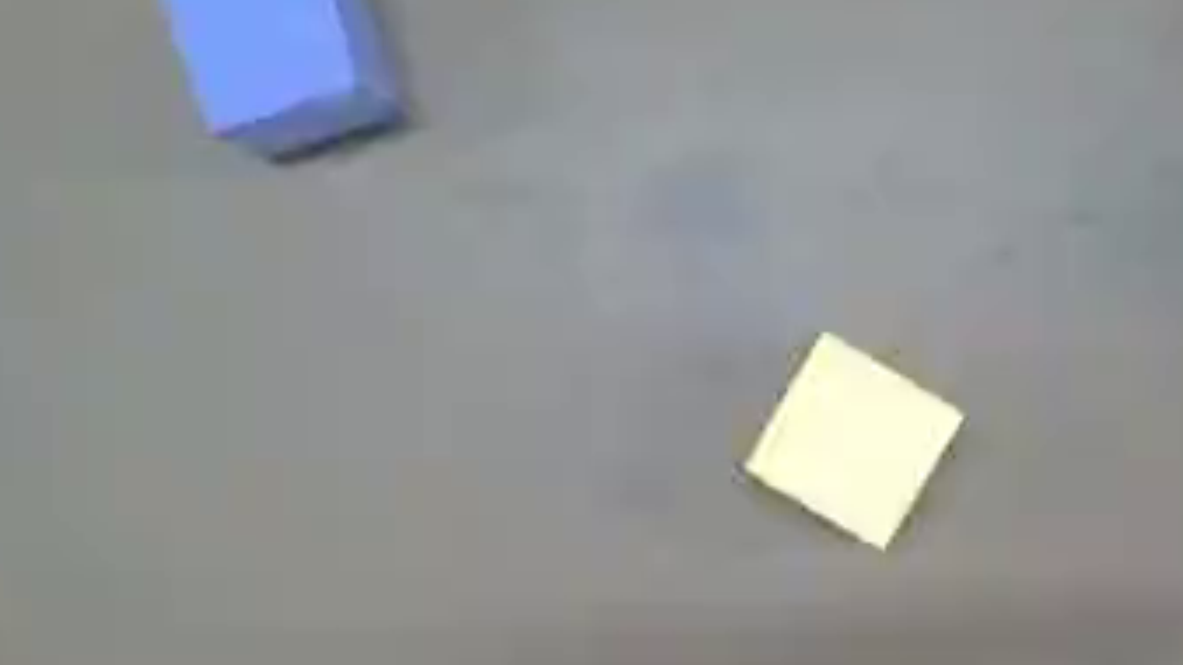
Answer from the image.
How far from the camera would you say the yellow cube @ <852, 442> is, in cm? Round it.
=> Maybe 50 cm.
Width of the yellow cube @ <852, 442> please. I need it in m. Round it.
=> About 0.06 m, judging by the image.
